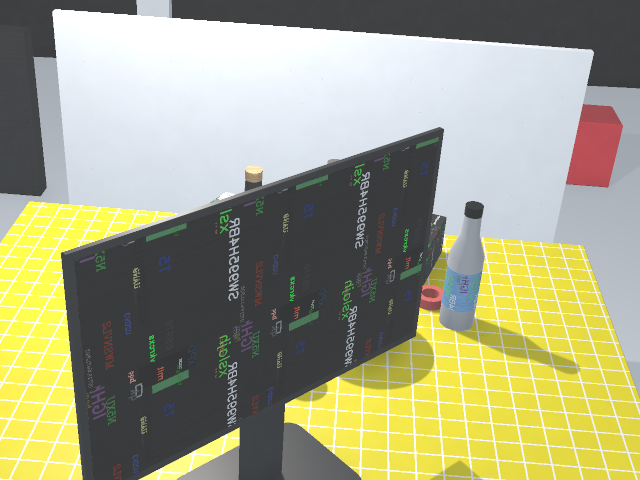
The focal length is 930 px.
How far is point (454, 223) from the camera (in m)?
2.200
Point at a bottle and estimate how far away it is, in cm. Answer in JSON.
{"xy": [463, 272], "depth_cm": 154.6}
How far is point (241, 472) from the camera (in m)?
1.247
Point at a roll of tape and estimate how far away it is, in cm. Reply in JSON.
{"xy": [434, 298], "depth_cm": 165.5}
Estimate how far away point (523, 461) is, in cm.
133.7
